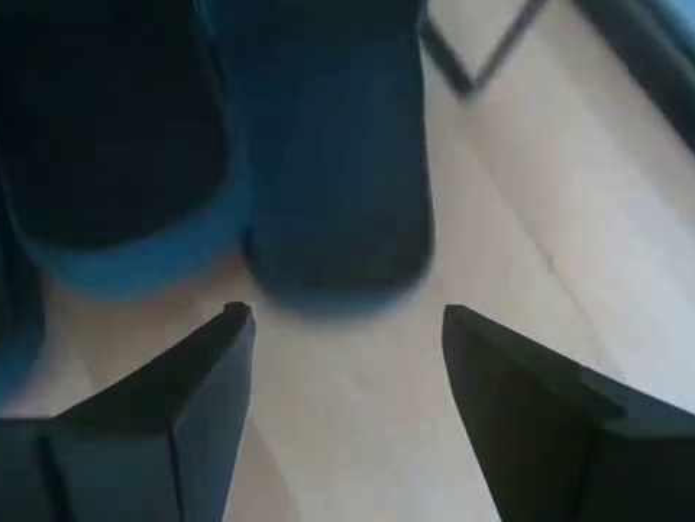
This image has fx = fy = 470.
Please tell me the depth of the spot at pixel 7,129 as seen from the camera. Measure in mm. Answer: 155
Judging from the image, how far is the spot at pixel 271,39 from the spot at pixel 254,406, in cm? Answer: 14.2
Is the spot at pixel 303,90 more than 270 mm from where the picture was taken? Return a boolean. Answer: false
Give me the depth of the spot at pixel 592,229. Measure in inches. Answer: 8.8
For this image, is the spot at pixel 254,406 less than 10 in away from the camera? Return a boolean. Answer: true
